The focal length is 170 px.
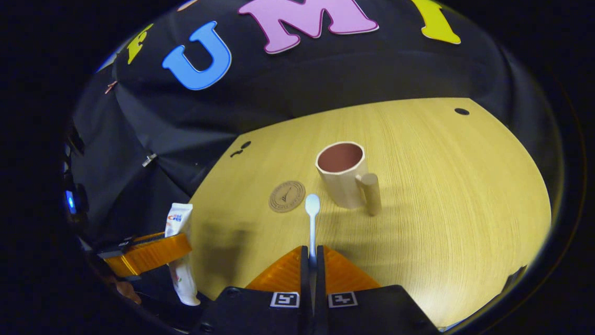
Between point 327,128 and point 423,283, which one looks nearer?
point 423,283

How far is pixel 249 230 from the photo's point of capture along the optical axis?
32.8 centimetres

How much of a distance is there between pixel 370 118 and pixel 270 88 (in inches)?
14.63

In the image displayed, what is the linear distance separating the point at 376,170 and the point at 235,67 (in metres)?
0.58

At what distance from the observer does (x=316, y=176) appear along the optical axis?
0.38 meters

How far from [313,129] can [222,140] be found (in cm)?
53.5

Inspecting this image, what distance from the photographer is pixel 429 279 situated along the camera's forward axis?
0.12m

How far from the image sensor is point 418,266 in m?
0.15

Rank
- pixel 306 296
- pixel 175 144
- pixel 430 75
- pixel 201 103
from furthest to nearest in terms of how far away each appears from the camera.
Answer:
pixel 175 144 → pixel 201 103 → pixel 430 75 → pixel 306 296

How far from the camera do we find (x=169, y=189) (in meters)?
0.83

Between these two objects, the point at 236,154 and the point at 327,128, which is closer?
the point at 327,128

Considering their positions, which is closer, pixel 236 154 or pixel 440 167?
pixel 440 167

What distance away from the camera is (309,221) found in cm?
29.1

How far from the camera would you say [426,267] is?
13.8cm

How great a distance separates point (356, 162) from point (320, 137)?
249mm

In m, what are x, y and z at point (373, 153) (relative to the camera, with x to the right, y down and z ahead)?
(0.172, -0.039, 0.357)

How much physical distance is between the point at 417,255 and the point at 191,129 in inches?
40.94

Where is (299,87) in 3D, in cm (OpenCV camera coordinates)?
(0.1, -32.0, 53.6)

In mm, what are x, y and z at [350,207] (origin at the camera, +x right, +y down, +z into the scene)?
(91, 78, 274)

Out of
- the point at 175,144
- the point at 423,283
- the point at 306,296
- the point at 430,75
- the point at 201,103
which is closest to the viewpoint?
the point at 306,296

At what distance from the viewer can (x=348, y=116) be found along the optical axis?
0.54 meters

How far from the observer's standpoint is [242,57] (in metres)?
0.44

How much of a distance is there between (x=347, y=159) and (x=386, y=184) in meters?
0.09
